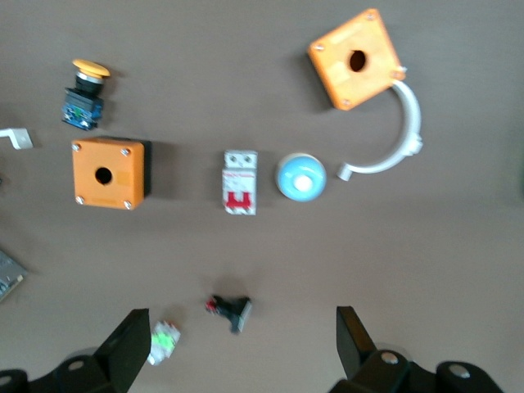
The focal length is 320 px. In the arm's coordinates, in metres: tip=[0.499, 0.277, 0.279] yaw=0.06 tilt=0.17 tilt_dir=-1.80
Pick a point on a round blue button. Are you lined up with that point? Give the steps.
Round blue button: pixel (300, 173)
Where the gripper would land: (263, 183)
Error right in the picture ≈ 0.047 m
Error up in the picture ≈ 0.021 m
Picture right, in the arm's axes = (cos(yaw), sin(yaw)) = (cos(0.06), sin(0.06)) = (0.998, 0.060)
Picture up, in the arm's axes = (-sin(yaw), cos(yaw)) = (-0.060, 0.998)
Move = error right × picture right + error up × picture up = 0.047 × (0.998, 0.060) + 0.021 × (-0.060, 0.998) = (0.046, 0.024) m
Goal = tip + move = (0.499, 0.277) + (0.046, 0.024) = (0.545, 0.301) m
Length of the move = √(0.046² + 0.024²) = 0.052 m
Lined up (within 0.02 m)? 0.052 ≥ 0.02, so no
